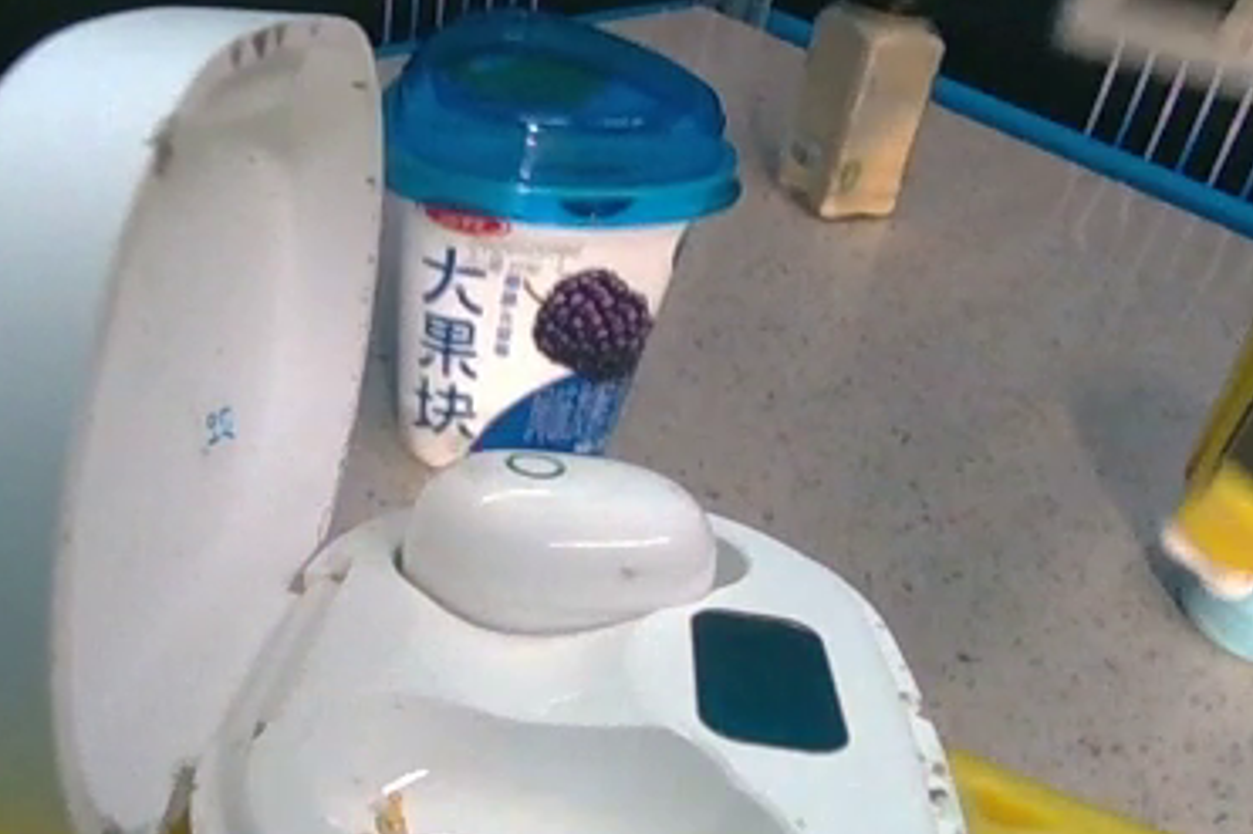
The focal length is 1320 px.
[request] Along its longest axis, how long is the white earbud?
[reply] Approx. 2.0 cm.
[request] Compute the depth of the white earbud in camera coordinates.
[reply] Approx. 8.1 cm.
